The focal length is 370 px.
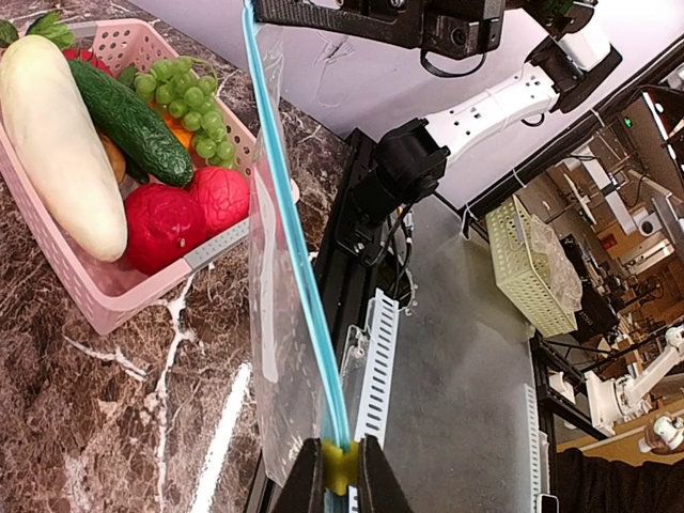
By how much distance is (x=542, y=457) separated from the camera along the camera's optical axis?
500 mm

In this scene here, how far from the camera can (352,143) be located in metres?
0.628

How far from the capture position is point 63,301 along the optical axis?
0.229m

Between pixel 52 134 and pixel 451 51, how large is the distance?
0.769 feet

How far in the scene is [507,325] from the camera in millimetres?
635

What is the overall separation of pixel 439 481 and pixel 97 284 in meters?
0.400

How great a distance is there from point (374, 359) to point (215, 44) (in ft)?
1.918

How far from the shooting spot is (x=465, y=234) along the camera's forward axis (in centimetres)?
70.7

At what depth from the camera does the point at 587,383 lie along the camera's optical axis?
721 mm

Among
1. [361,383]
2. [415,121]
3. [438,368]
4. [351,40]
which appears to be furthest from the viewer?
[351,40]

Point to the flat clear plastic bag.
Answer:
(273, 363)

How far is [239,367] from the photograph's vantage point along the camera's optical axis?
0.298 metres

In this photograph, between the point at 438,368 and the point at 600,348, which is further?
the point at 600,348

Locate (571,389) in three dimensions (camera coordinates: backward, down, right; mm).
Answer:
(-685, 303, 550)

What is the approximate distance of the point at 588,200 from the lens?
355.6 centimetres

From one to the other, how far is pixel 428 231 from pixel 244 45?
461mm

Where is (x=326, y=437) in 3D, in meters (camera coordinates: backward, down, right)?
(-0.090, 0.048, -0.002)

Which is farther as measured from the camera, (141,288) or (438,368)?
(438,368)
